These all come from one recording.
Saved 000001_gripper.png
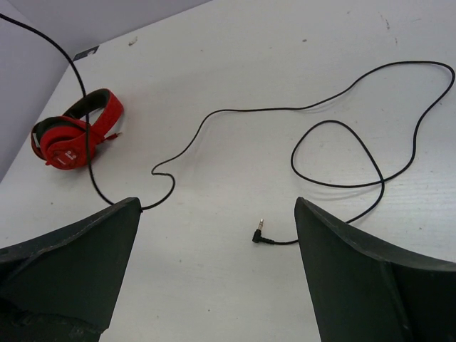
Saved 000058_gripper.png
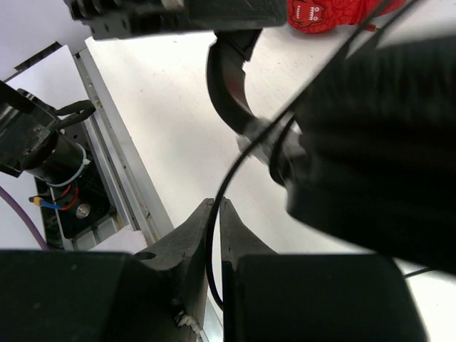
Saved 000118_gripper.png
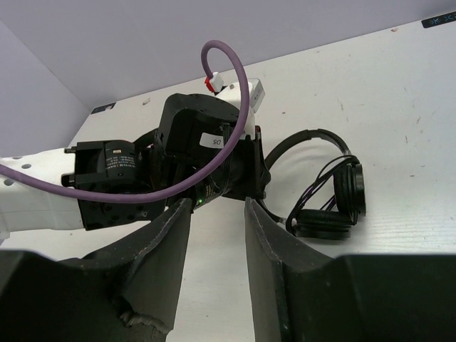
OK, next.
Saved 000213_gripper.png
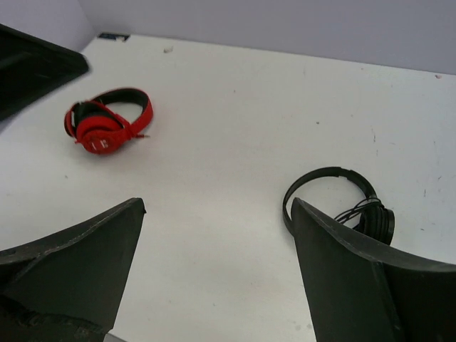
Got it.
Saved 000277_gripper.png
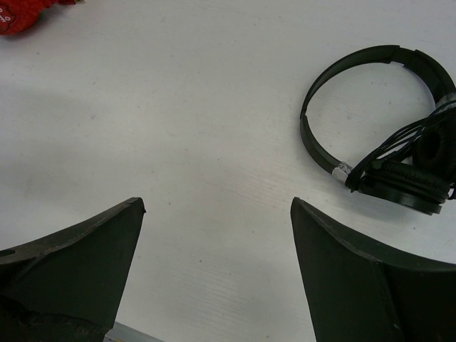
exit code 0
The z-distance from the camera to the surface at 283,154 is 12.0 inches.
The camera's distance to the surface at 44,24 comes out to 14.6 inches.
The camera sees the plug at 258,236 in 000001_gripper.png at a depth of 12.1 inches.
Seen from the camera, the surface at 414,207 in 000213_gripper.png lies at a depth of 18.0 inches.
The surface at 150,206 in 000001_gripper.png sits 16.0 inches from the camera.
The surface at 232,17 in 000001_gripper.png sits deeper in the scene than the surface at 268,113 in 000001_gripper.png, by 6.2 inches.
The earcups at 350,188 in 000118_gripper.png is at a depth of 13.5 inches.
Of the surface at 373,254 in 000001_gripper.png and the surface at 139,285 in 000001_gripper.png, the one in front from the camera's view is the surface at 373,254 in 000001_gripper.png.
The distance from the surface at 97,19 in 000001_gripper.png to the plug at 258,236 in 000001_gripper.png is 29.0 inches.
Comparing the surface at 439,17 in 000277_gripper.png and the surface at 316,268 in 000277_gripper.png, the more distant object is the surface at 439,17 in 000277_gripper.png.
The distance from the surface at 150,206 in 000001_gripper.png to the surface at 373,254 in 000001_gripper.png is 14.4 inches.
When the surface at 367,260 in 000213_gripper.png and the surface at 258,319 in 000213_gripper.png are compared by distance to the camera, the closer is the surface at 367,260 in 000213_gripper.png.
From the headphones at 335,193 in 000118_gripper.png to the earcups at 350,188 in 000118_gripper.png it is 0.9 inches.
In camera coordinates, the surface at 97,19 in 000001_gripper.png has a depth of 28.5 inches.
